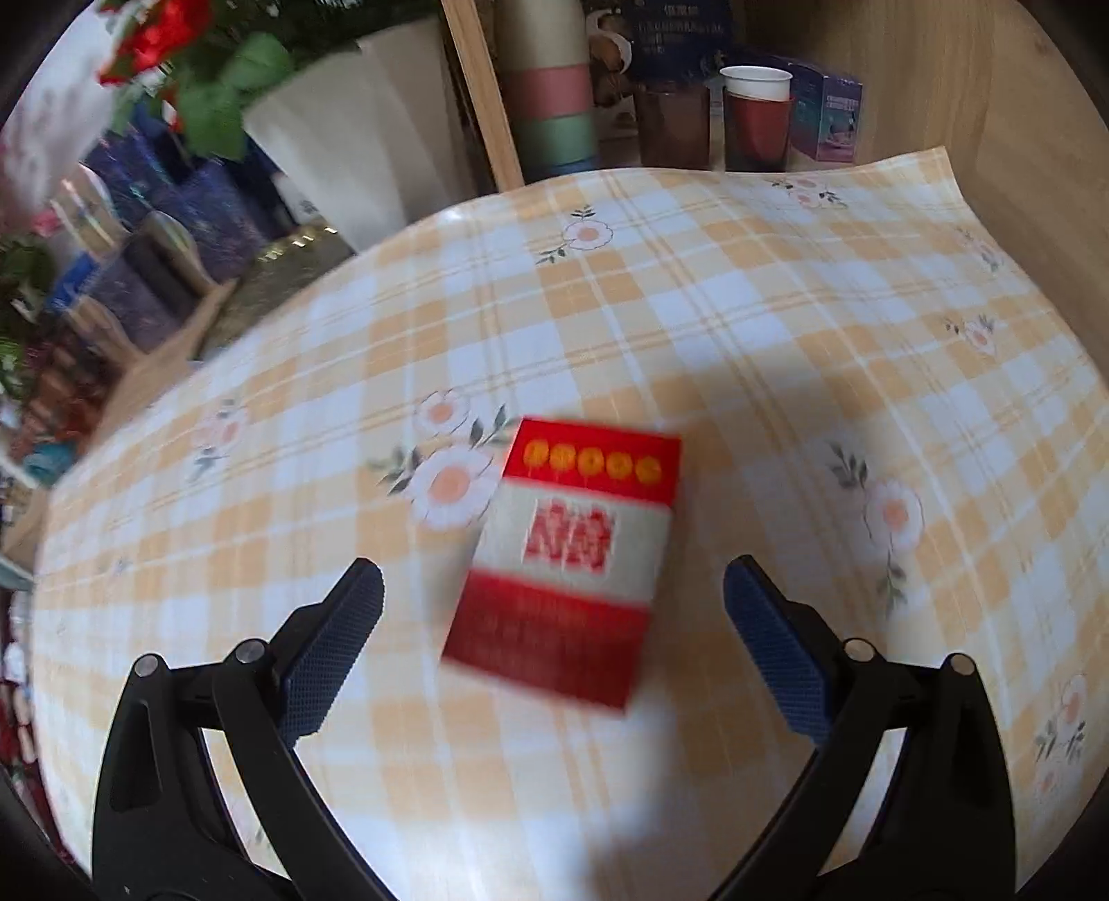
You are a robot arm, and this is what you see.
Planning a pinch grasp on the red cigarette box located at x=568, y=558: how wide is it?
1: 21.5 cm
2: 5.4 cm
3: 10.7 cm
2

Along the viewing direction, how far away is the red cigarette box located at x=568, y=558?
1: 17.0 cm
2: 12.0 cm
2

